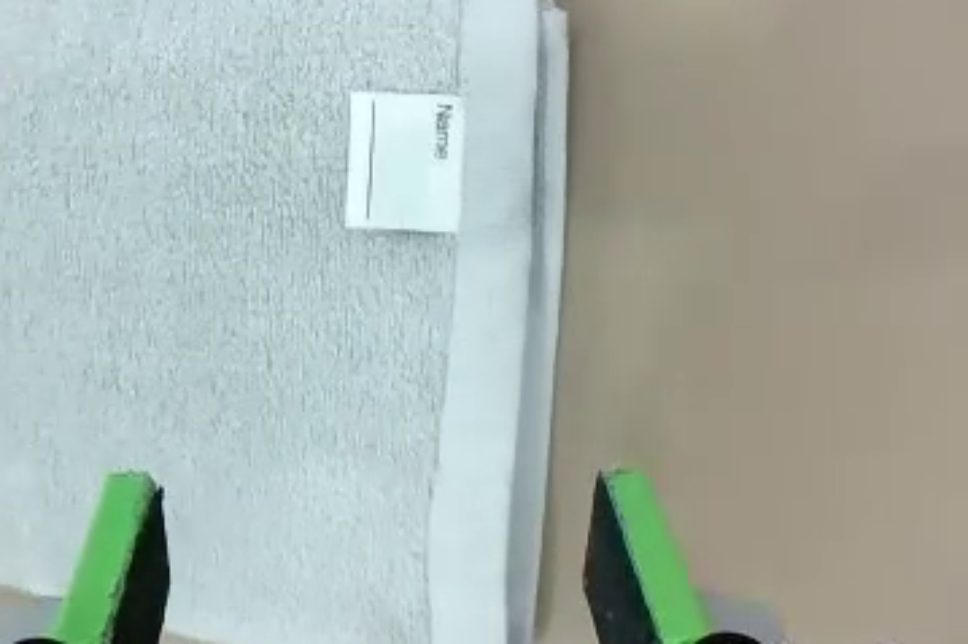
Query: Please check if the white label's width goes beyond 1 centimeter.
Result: Yes
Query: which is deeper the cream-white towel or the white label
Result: The cream-white towel
